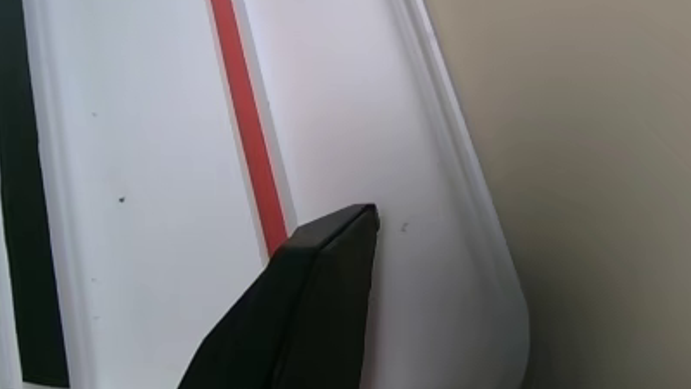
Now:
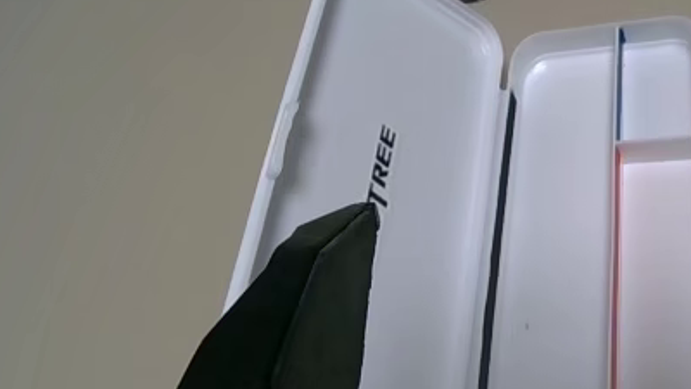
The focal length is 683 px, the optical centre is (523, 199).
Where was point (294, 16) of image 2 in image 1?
out of view
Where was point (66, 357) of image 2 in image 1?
out of view
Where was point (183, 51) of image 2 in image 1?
out of view
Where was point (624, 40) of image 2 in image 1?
out of view
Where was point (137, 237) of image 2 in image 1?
out of view
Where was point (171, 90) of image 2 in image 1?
out of view
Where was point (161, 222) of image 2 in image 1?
out of view
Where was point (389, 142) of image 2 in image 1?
out of view
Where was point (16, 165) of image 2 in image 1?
out of view
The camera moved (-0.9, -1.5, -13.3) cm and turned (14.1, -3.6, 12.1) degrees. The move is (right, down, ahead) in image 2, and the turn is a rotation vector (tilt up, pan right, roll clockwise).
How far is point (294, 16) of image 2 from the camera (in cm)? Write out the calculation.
Same point in image 1: out of view, so can't triangulate
Depth by eye ≈ 37.3 cm
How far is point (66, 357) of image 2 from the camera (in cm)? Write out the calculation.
Same point in image 1: out of view, so can't triangulate
Depth by eye ≈ 30.7 cm
